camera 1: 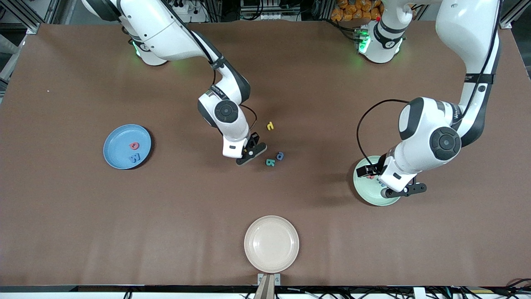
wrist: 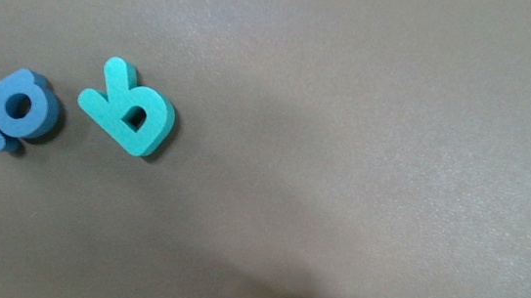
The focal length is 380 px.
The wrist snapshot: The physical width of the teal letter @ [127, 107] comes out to 3.0 centimetres.
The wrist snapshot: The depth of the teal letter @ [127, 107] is 14.6 centimetres.
